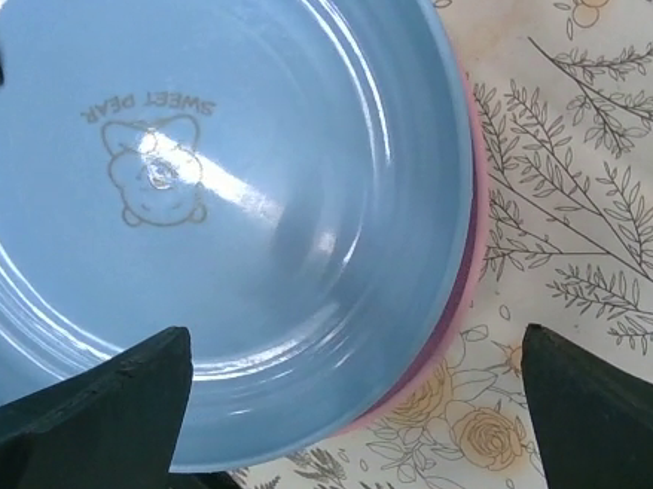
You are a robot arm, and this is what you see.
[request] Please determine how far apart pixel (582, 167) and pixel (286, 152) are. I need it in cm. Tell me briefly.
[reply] Straight-line distance, pixel (582, 167) to pixel (286, 152): 10.5 cm.
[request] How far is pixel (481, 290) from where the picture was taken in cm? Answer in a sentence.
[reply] The depth of pixel (481, 290) is 22.6 cm.
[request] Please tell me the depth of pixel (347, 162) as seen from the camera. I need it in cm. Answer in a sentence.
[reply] The picture puts pixel (347, 162) at a depth of 17.9 cm.
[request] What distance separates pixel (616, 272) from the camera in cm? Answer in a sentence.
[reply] The distance from the camera to pixel (616, 272) comes out to 20.3 cm.
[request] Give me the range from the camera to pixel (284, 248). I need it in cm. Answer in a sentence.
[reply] Along the camera's viewing axis, pixel (284, 248) is 19.1 cm out.
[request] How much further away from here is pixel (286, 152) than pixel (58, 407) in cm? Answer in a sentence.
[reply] The additional distance from the camera to pixel (286, 152), beyond pixel (58, 407), is 9.2 cm.
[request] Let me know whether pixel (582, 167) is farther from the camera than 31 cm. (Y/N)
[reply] N
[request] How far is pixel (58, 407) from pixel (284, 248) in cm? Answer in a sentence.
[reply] Taking depth into account, pixel (58, 407) and pixel (284, 248) are 10.5 cm apart.
